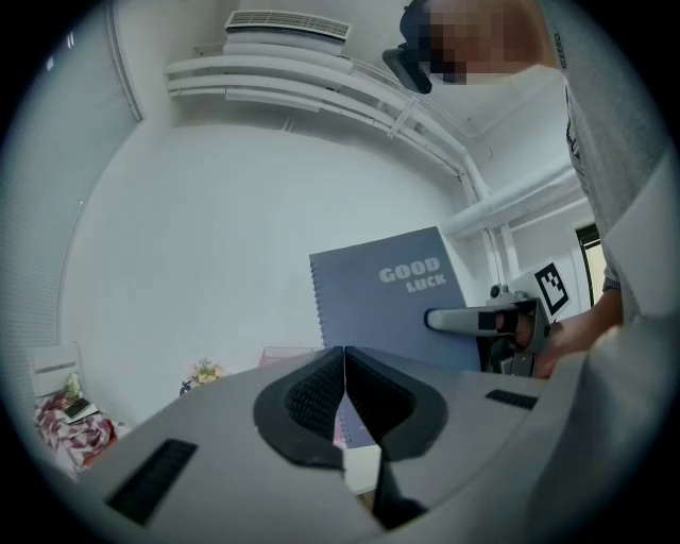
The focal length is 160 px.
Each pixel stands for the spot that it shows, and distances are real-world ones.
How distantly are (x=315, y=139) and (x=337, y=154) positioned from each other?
0.852 feet

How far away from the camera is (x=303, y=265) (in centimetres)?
88.5

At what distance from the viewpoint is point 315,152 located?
3.811 ft

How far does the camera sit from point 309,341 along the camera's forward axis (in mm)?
782

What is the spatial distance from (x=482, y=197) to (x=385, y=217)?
36.21 inches

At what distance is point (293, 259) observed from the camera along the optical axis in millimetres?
873

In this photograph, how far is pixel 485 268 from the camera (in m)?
1.34

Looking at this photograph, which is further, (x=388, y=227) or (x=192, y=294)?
(x=388, y=227)

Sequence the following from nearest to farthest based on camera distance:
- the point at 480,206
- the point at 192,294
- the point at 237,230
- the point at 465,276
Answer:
the point at 192,294, the point at 237,230, the point at 480,206, the point at 465,276

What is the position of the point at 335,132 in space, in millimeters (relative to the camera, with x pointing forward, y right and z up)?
(1309, -61, 1355)

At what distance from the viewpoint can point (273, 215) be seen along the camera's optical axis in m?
0.91

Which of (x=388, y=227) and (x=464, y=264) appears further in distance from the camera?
(x=464, y=264)

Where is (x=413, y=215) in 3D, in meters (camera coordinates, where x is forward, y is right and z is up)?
(1.310, 0.640, 0.474)

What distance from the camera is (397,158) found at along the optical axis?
4.845 ft

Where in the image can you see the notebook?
(389, 302)

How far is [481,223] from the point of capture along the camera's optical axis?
1183mm

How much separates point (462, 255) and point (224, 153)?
2.34 metres

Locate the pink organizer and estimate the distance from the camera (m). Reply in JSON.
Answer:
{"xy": [286, 353], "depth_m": 0.721}

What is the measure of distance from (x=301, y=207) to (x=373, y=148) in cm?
110.8
